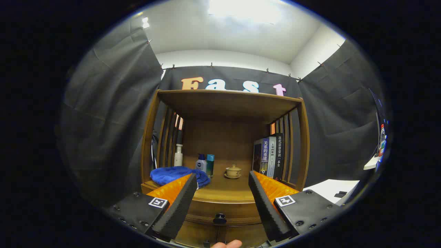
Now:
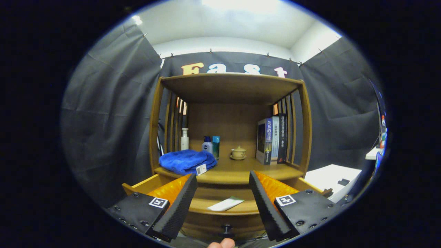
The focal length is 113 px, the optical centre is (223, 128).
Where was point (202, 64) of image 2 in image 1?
[201, 79]
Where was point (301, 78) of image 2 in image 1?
[300, 94]
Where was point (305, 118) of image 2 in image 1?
[303, 137]
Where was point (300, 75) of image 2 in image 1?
[298, 91]
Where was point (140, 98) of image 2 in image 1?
[138, 107]
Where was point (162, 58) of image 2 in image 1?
[164, 69]
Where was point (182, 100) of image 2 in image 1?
[178, 115]
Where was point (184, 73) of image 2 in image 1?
[183, 87]
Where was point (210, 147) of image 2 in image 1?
[204, 165]
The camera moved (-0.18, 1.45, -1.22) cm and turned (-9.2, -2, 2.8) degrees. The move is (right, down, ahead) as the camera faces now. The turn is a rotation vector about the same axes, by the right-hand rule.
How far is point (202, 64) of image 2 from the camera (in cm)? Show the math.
Match in image 1: (201, 79)
Lens distortion: too large to triangulate
Depth by eye ≈ 114.2 cm
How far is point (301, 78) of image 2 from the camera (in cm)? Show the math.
Match in image 1: (300, 94)
Lens distortion: too large to triangulate
Depth by eye ≈ 107.8 cm
